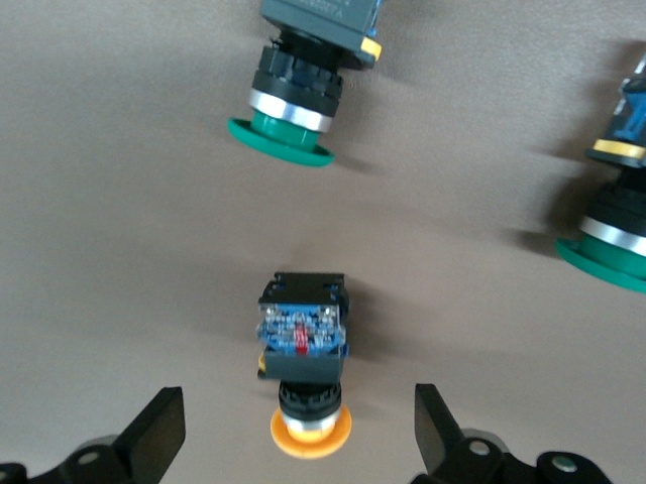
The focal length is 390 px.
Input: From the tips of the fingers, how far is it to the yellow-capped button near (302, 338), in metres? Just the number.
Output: 0.025
